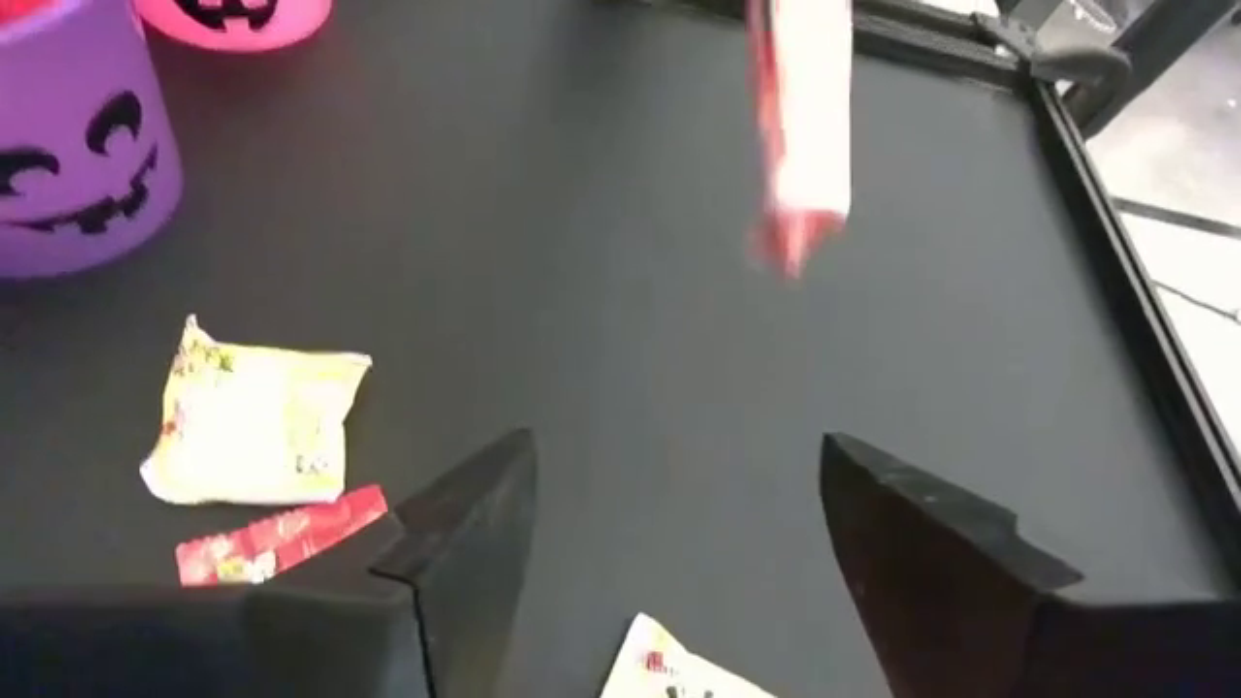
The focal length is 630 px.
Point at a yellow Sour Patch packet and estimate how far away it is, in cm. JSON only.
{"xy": [256, 398], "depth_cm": 25.4}
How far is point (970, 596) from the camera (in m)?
0.07
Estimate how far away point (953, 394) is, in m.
0.36
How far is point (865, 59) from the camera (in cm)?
51.6
